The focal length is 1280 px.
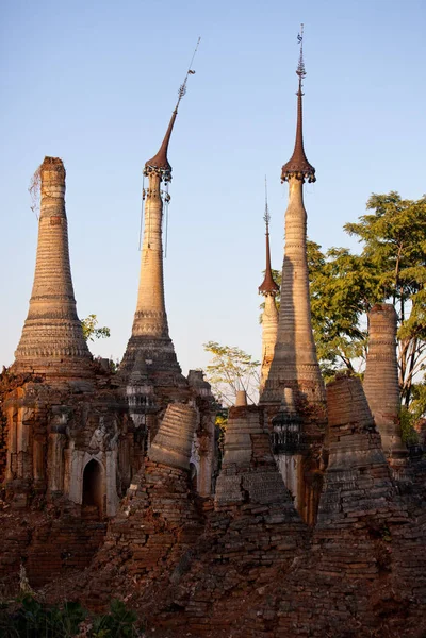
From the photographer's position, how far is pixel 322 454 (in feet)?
87.2

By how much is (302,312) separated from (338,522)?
17.2 m

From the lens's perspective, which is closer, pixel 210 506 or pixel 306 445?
pixel 210 506

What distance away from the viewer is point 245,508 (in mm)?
15266

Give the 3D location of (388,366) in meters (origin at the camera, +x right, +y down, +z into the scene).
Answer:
(3.37, 0.91, 24.67)

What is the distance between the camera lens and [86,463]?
24.3 meters

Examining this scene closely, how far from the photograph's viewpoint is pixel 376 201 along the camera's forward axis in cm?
4466

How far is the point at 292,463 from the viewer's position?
27.3 m

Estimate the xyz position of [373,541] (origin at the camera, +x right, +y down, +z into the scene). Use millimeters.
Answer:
(1759, 2448, 14070)

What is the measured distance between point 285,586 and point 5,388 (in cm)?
1227

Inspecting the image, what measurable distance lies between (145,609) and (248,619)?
4.93 ft

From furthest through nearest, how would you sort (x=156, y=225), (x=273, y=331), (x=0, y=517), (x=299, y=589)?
(x=273, y=331) > (x=156, y=225) > (x=0, y=517) > (x=299, y=589)

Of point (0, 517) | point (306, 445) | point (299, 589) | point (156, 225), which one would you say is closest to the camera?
point (299, 589)

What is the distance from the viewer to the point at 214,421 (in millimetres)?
30375

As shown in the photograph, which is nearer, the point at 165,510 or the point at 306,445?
the point at 165,510

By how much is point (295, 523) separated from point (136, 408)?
43.0 feet

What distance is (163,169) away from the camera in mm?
33594

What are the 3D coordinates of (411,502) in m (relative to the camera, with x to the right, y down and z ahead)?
(2.64, 2.44, 17.03)

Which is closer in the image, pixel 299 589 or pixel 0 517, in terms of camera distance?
pixel 299 589

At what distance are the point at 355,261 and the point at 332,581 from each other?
3024cm

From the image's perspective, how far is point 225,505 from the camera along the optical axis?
1545 cm

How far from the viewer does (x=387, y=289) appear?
143 feet

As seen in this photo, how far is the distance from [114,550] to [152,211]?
17.6 meters
